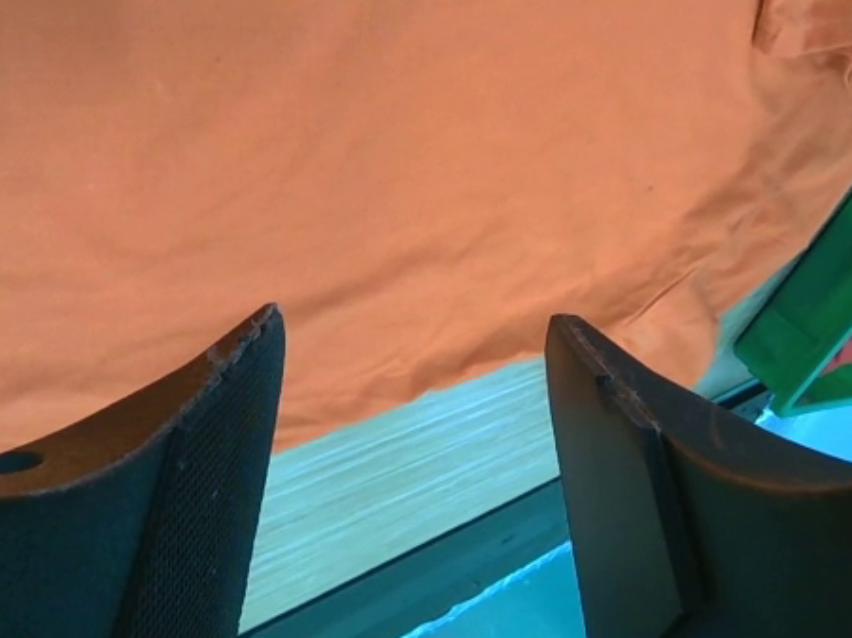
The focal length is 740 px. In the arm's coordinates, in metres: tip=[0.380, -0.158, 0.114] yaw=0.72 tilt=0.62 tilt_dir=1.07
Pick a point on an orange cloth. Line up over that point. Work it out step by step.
Orange cloth: pixel (427, 59)
Going straight down, the gripper lands at: (230, 110)
Offset right in the image ≈ 0.067 m
Offset up in the image ≈ -0.002 m
Image right, in the arm's axes = (cos(yaw), sin(yaw)) = (cos(0.72), sin(0.72)) = (0.752, 0.659)
Image up, in the arm's axes = (-sin(yaw), cos(yaw)) = (-0.659, 0.752)
Move = offset right × image right + offset up × image up = 0.067 × (0.752, 0.659) + (-0.002) × (-0.659, 0.752) = (0.052, 0.043) m
New position = tip + move = (0.380, -0.158) + (0.052, 0.043) = (0.432, -0.115) m
Distance to move = √(0.052² + 0.043²) = 0.067 m
Lined up before the move (within 0.02 m)? 0.067 ≥ 0.02, so no
